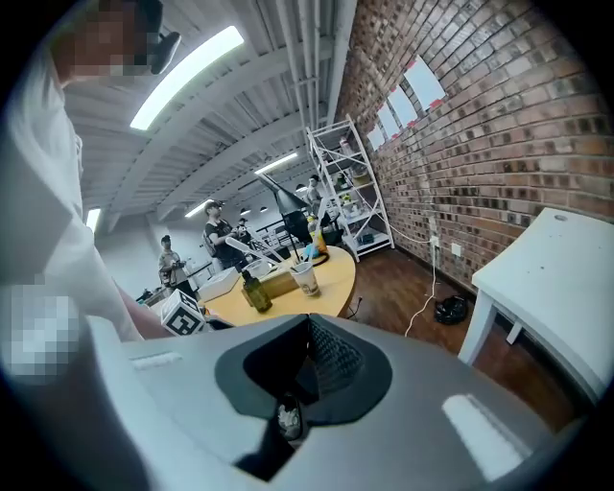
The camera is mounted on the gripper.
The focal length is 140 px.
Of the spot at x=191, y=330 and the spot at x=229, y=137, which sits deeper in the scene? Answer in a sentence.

The spot at x=229, y=137 is more distant.

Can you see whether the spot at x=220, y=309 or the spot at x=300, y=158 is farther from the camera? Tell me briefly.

the spot at x=300, y=158

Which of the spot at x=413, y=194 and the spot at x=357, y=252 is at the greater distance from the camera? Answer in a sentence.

The spot at x=357, y=252 lies farther out.

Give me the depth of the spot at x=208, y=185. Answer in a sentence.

I'd estimate 3.70 m.

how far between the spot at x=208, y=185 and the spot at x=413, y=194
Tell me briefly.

4.92 m or so.

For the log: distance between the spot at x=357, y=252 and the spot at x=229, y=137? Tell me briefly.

Looks like 3.41 m.

